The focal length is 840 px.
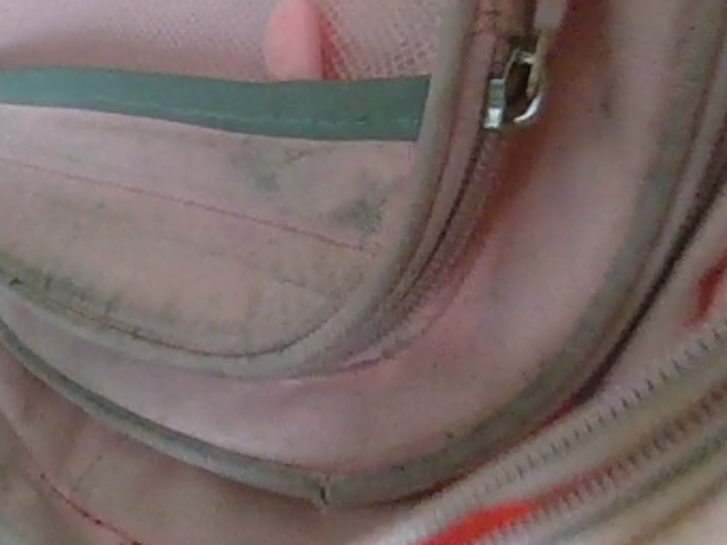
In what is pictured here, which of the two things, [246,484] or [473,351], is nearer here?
[473,351]

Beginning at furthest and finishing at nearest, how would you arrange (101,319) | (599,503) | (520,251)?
(101,319), (520,251), (599,503)

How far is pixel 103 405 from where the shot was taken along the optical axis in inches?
7.91

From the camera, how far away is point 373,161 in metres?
0.137

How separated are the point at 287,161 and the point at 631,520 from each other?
0.263 ft

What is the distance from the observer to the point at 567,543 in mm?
115

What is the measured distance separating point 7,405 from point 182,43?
124mm

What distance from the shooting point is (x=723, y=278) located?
0.387ft

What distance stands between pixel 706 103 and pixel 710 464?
4.7 cm

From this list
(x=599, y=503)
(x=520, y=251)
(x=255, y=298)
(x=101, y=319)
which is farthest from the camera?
(x=101, y=319)

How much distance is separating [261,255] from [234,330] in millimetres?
15

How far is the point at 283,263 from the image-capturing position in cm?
15.1

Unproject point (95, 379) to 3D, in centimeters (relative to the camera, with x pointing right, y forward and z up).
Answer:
(-6.7, 20.3, -2.7)

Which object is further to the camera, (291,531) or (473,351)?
(291,531)

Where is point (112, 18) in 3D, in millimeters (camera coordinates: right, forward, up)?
(-57, 186, 58)

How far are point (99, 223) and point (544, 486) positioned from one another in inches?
4.76

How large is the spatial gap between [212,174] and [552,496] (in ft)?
0.291

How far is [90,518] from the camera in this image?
0.637ft

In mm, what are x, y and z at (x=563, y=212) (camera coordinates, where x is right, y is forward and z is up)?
(29, 129, 9)

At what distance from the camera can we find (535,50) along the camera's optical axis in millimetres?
124

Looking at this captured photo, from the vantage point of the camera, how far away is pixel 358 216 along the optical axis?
5.48 inches

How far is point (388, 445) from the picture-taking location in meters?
0.149

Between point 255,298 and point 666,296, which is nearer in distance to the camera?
point 666,296
